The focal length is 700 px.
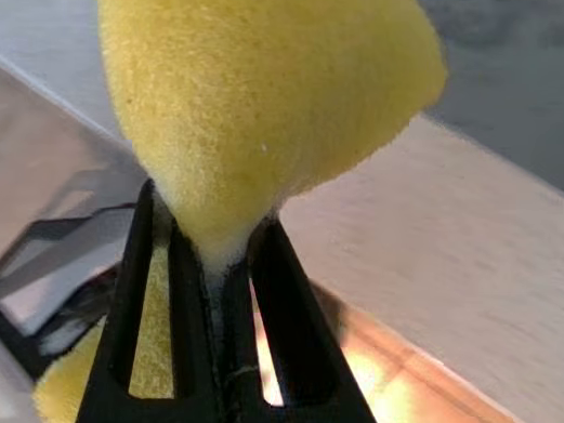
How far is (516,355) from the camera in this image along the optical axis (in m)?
0.356

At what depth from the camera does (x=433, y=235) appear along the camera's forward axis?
36.6cm

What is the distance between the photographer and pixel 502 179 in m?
0.364

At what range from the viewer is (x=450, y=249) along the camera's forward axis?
14.38 inches

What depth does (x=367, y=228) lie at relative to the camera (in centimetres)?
37.0

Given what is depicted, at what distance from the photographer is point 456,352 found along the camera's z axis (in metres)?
0.358

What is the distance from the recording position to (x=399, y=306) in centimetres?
36.7

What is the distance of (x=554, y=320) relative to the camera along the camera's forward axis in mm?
357

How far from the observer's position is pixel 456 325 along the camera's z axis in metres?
0.361

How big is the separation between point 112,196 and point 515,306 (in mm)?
1106

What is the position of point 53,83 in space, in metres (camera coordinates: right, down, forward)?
(-0.135, -0.076, 0.397)

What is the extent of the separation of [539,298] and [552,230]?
32 millimetres

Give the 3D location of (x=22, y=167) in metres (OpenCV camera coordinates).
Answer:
(-0.544, -0.094, 1.392)

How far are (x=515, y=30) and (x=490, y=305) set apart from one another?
1.022 feet

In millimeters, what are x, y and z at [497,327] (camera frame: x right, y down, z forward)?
(99, 55, 359)

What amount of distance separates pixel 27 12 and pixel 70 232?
0.752 meters

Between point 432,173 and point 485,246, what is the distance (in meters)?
0.043
